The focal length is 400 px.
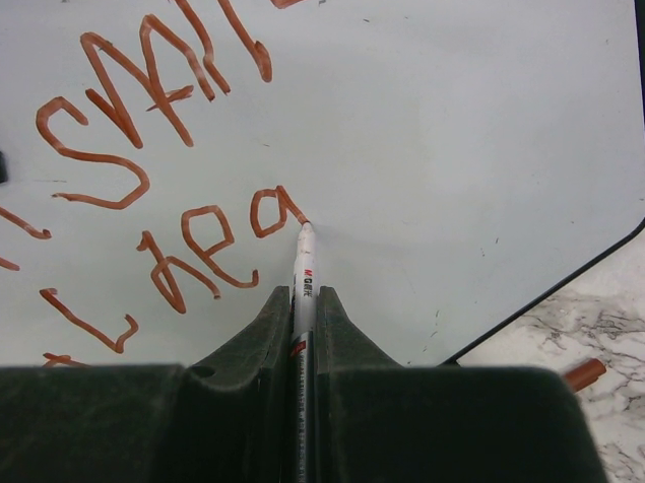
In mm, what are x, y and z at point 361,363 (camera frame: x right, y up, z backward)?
(8, -24, -79)

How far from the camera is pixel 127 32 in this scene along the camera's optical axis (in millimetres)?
130

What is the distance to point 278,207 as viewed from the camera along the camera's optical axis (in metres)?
0.176

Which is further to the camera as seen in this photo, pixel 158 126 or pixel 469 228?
pixel 469 228

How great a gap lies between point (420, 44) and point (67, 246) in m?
0.161

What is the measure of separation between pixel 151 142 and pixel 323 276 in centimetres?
10.1

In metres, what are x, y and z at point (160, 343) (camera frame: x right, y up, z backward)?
(-0.080, -0.051, -0.197)

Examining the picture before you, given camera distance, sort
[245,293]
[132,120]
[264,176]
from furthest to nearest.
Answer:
[245,293] → [264,176] → [132,120]

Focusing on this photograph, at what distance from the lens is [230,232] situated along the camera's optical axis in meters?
0.177

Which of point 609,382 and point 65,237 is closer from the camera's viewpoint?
point 65,237

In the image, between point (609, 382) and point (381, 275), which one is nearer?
point (381, 275)

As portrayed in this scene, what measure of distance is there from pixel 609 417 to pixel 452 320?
0.140m

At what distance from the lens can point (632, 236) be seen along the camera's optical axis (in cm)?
26.9

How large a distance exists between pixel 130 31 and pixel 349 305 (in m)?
0.158

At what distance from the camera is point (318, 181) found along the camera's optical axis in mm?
174

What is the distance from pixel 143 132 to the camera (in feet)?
0.482

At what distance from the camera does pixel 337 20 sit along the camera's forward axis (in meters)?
0.143

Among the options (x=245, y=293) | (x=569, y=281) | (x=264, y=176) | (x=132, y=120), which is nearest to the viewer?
(x=132, y=120)

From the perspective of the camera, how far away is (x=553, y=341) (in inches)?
11.17

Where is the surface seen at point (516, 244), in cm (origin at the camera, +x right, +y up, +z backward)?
(11.3, -0.2, -23.1)

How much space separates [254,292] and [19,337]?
100 mm

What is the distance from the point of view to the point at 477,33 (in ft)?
0.520
